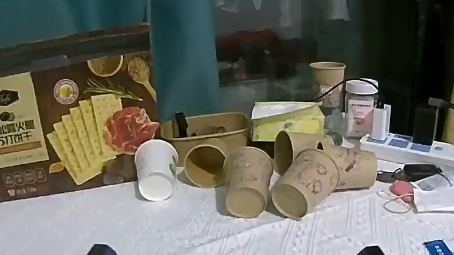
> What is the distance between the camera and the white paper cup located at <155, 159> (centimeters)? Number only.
55.5
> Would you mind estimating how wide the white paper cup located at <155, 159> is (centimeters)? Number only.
6.1
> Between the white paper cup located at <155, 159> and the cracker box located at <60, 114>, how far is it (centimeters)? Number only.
17.6
